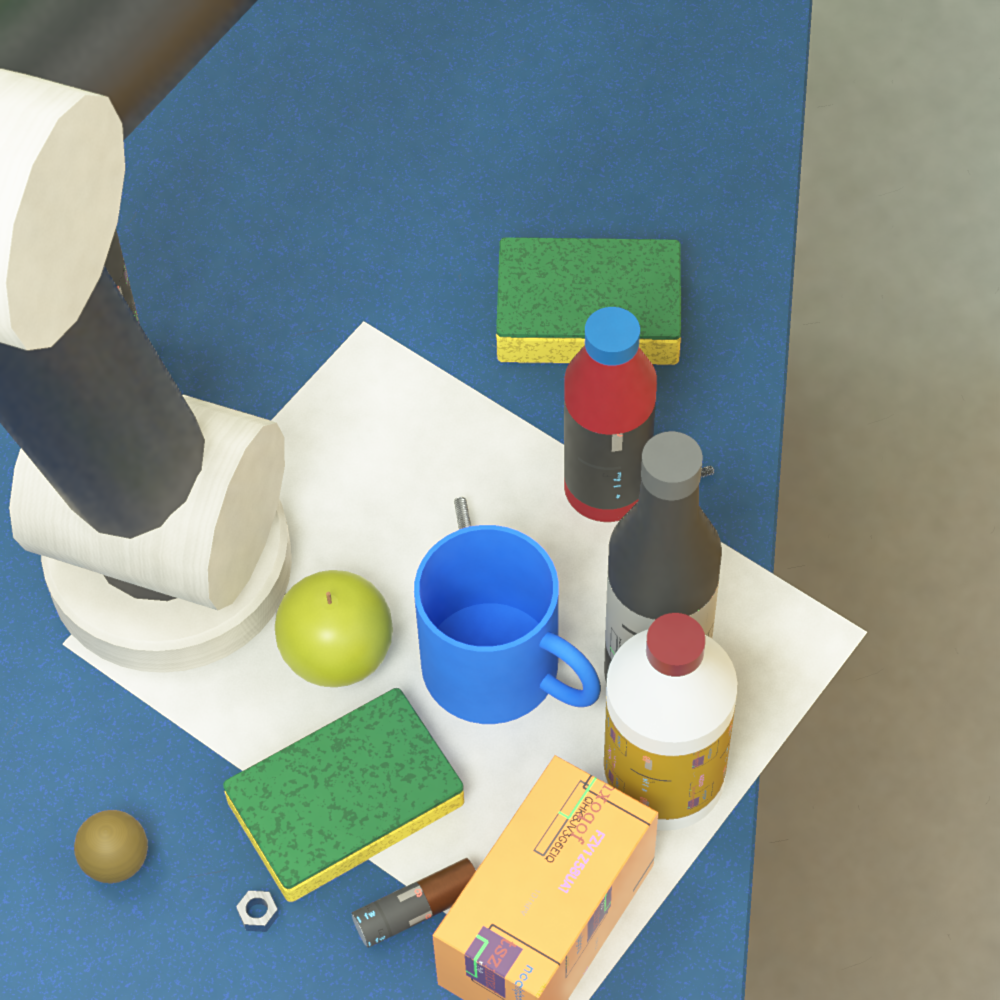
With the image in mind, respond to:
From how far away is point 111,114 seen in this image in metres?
1.057

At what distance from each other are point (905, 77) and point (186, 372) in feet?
4.552

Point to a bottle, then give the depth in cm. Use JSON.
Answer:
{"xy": [670, 720], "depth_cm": 131.0}

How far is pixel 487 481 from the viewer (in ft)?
5.024

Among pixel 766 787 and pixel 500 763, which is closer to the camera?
pixel 500 763

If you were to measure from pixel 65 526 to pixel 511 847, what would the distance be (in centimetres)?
30.0

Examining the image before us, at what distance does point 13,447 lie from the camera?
1.550m

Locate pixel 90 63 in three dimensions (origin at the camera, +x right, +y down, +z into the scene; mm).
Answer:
(-173, -185, 1077)

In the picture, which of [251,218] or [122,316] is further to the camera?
[251,218]

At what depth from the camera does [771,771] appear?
2.332m

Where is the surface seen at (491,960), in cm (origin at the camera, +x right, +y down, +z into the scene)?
(-0.4, 23.5, 129.8)

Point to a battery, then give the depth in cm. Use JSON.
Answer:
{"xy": [412, 903], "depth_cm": 137.1}

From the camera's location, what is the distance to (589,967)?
1372 millimetres

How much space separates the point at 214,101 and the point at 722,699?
603 millimetres

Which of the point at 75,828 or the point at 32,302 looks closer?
the point at 32,302

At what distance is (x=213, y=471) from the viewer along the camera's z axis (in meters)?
1.367

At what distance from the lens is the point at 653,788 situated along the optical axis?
4.485ft

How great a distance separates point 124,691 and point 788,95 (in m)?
0.596

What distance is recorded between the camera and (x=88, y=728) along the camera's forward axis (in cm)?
145.2
